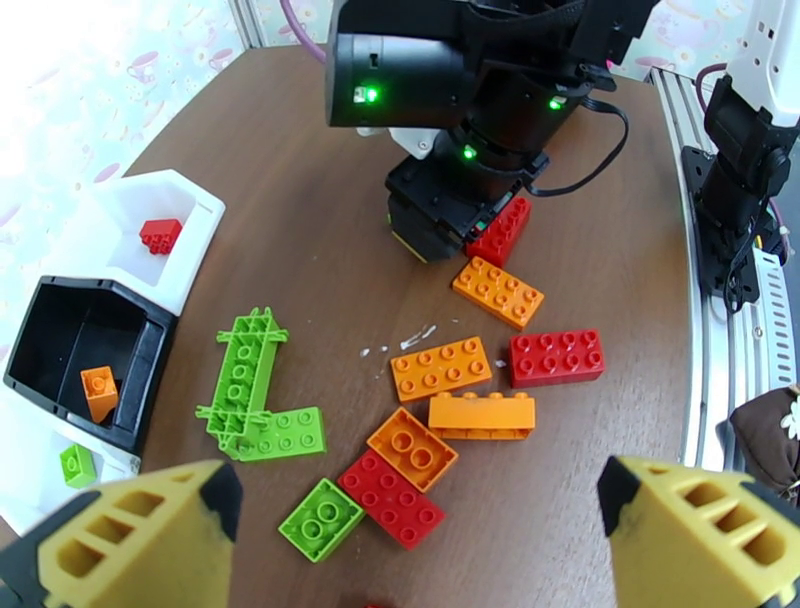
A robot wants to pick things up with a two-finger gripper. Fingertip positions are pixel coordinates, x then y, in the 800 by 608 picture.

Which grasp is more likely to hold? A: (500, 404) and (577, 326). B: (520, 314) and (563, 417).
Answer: B

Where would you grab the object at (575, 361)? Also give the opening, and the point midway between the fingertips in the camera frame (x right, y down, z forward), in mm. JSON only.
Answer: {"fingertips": [[548, 326], [559, 398]], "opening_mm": 55, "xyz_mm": [102, 48, 276]}

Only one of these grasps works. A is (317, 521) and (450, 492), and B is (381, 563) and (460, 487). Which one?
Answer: B

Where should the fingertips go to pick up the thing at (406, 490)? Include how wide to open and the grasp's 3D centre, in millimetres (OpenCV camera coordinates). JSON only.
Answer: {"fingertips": [[332, 460], [430, 554]], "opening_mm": 89, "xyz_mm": [-18, 135, 237]}

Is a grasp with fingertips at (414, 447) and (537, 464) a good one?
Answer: No

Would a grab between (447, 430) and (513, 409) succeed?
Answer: No

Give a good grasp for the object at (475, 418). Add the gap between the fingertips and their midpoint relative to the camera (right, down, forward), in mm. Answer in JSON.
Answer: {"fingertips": [[479, 453], [481, 387]], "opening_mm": 45, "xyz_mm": [47, 82, 260]}

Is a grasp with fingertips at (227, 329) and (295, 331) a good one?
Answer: No

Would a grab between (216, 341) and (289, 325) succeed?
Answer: No

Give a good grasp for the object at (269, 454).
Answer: [[211, 382], [294, 390]]

